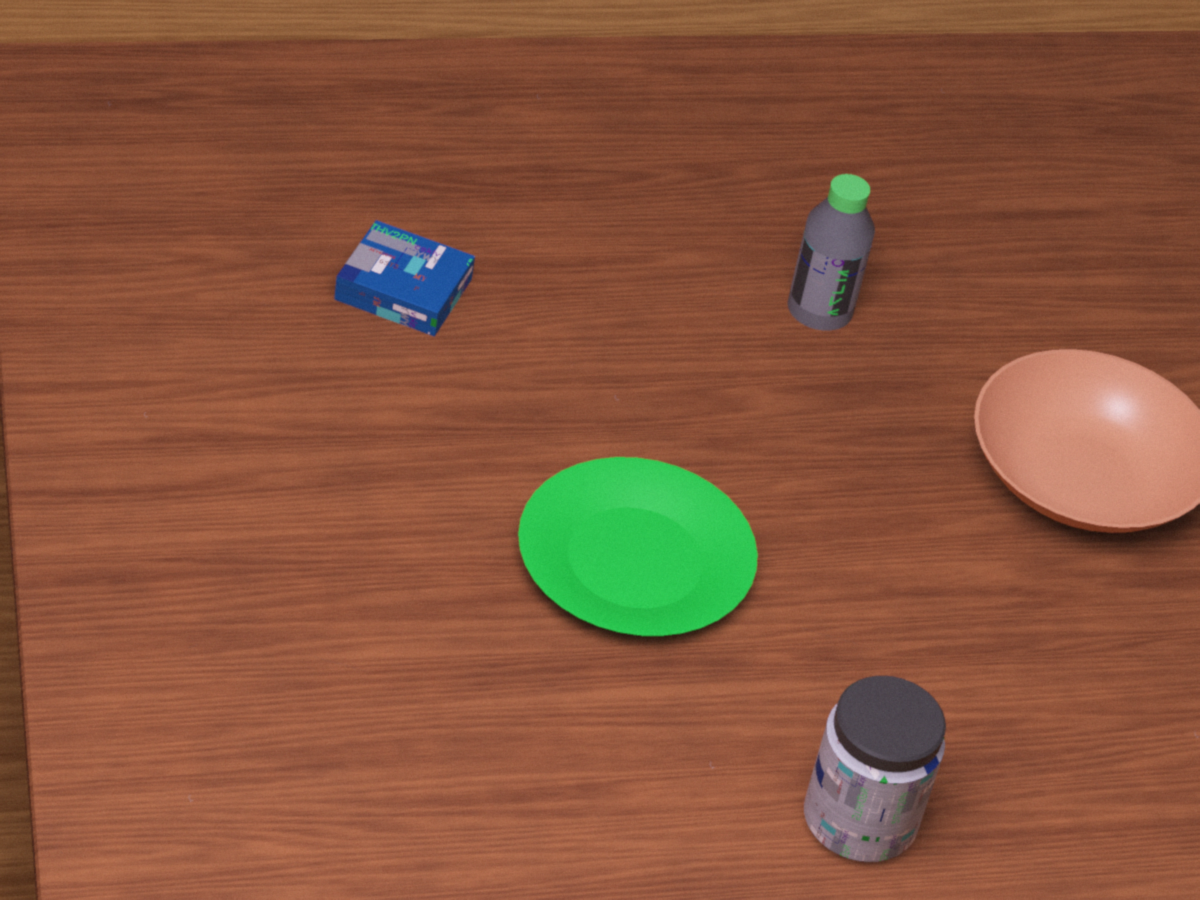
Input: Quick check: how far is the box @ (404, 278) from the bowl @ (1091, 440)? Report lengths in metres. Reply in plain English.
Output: Looks like 0.54m.
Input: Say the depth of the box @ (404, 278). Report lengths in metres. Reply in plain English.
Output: It's about 2.38m away.
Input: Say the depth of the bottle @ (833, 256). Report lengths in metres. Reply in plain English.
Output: It's roughly 2.38m from the lens.
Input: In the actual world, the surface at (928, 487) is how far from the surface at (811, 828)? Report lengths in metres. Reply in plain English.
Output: My estimate is 0.35m.
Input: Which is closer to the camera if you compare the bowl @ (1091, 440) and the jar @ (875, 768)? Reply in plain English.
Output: The jar is nearer the lens.
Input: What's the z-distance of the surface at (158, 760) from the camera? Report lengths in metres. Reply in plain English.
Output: Estimated at 2.06m.
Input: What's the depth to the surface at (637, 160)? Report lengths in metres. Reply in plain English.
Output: Estimated at 2.55m.
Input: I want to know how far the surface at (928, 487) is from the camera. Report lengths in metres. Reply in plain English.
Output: Around 2.33m.
